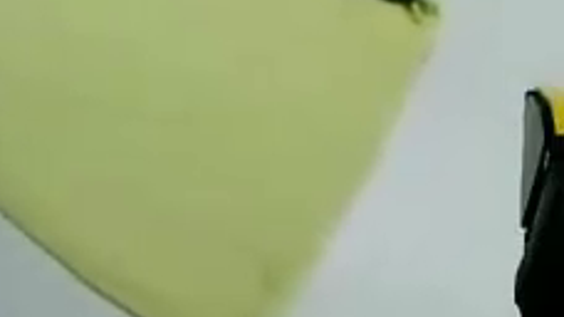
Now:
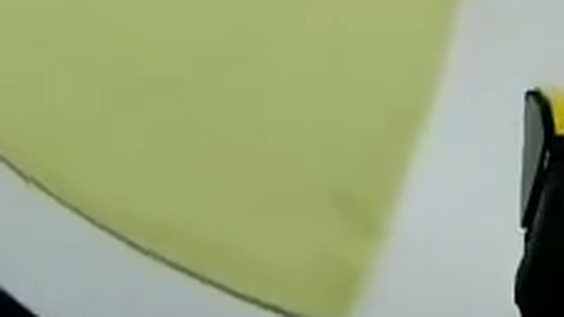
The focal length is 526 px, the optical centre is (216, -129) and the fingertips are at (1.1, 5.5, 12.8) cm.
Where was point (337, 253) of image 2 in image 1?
[247, 308]
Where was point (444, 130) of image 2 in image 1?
[368, 209]
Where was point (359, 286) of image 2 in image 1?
out of view
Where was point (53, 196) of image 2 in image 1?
[26, 234]
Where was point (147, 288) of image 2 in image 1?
out of view
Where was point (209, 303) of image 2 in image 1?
out of view
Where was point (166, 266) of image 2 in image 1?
[109, 302]
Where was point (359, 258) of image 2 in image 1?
[265, 314]
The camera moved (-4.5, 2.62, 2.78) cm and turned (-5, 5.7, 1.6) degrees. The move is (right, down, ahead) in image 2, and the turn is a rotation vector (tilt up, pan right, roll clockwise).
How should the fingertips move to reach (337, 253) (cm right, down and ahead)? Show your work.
Match in image 1: (247, 308)
Lens distortion: too large to triangulate
Depth by eye ≈ 15.4 cm
Right of the camera ≈ 4.5 cm
Down from the camera ≈ 14.2 cm
Offset = (right, down, depth) - fingertips = (4.5, 14.2, 15.4) - (1.1, 5.5, 12.8) = (3.4, 8.7, 2.6) cm
If I closed now, would that point be between the fingertips? no
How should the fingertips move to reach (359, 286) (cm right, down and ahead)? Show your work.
Match in image 1: out of view, so can't triangulate
Depth by eye ≈ 14.2 cm
Right of the camera ≈ 5.2 cm
Down from the camera ≈ 15.1 cm
Offset = (right, down, depth) - fingertips = (5.2, 15.1, 14.2) - (1.1, 5.5, 12.8) = (4.1, 9.6, 1.4) cm
If I closed now, would that point be between the fingertips? no
